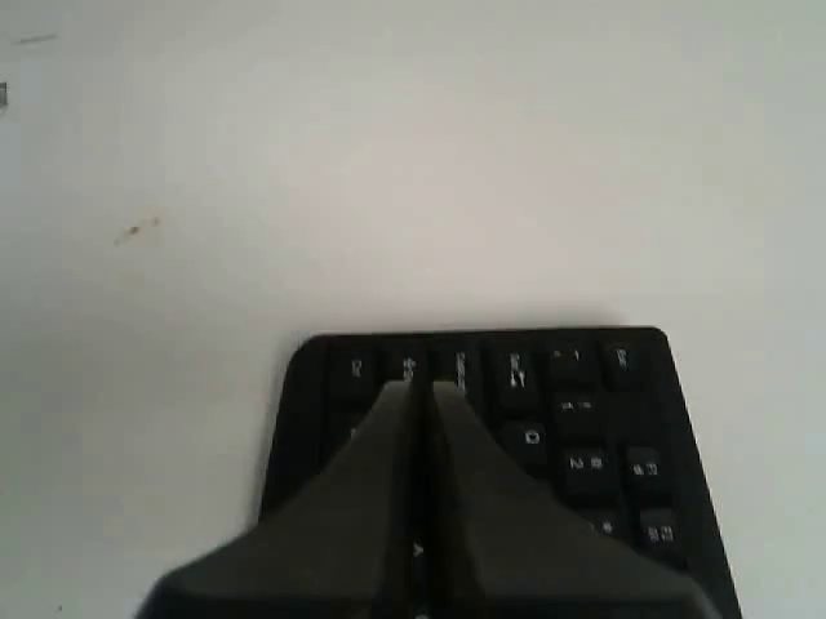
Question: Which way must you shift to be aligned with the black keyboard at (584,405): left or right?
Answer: I'd say right.

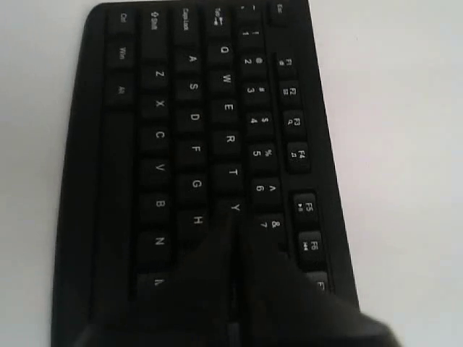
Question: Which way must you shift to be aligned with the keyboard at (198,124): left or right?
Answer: I'd say left.

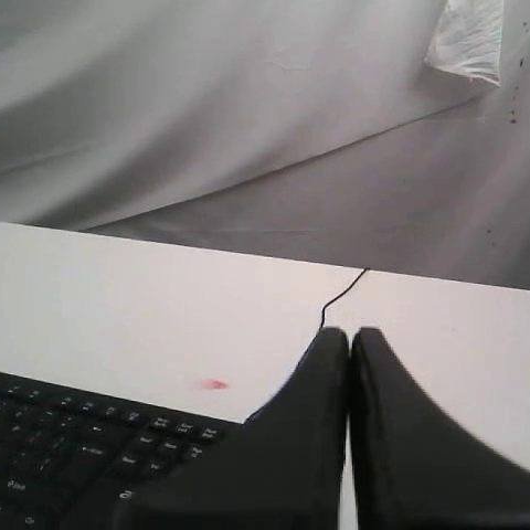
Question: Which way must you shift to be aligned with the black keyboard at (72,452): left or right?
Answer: I'd say left.

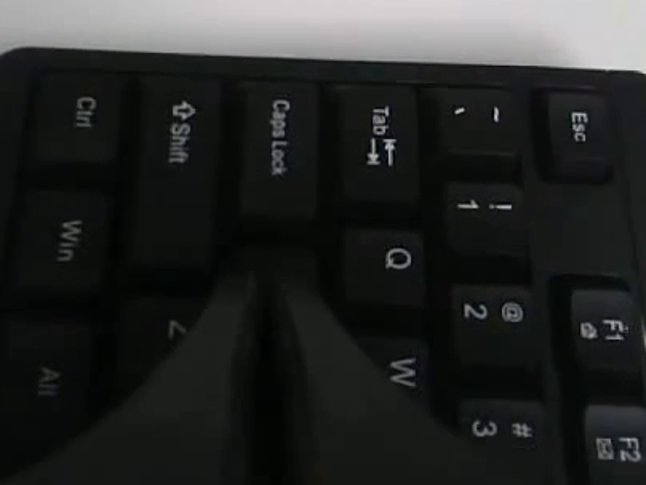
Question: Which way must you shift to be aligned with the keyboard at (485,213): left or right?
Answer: I'd say right.

